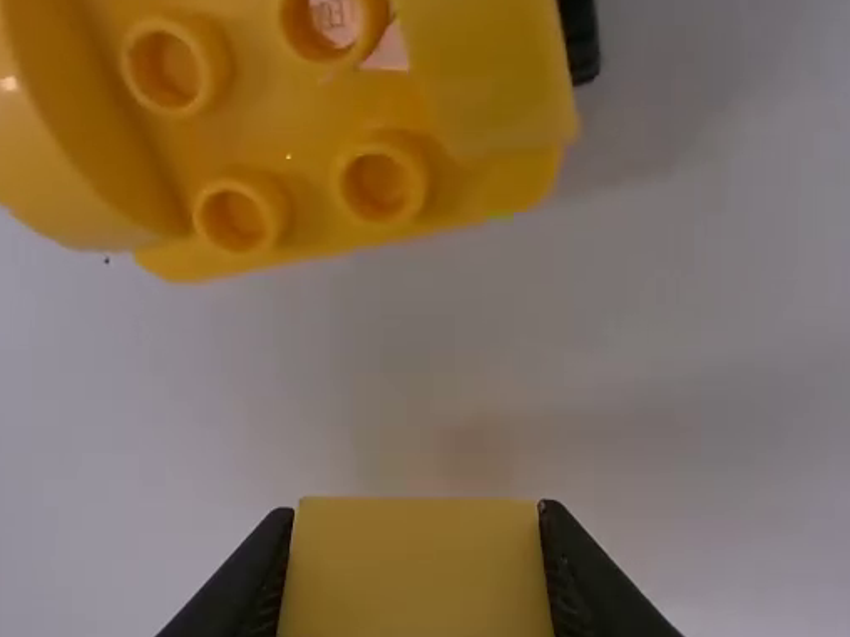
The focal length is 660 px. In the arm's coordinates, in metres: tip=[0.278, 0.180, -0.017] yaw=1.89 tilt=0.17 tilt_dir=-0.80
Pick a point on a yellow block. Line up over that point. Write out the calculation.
Yellow block: pixel (415, 577)
Going straight down, the gripper lands at: (430, 448)
Gap right in the image ≈ 0.002 m
Gap up in the image ≈ 0.010 m (measured in the arm's xy plane; from this camera angle, the point appears below the landing spot)
Image right, in the arm's axes = (cos(yaw), sin(yaw)) = (cos(1.89), sin(1.89)) = (-0.314, 0.949)
Image up, in the arm's axes = (-sin(yaw), cos(yaw)) = (-0.949, -0.314)
Move = gap right × image right + gap up × image up = 0.002 × (-0.314, 0.949) + 0.010 × (-0.949, -0.314) = (-0.010, -0.001) m
Goal = tip + move = (0.278, 0.180) + (-0.010, -0.001) = (0.268, 0.179) m
Length of the move = √((-0.010)² + (-0.001)²) = 0.010 m
Lined up to begin with (within 0.02 m)? 0.010 < 0.02, so yes
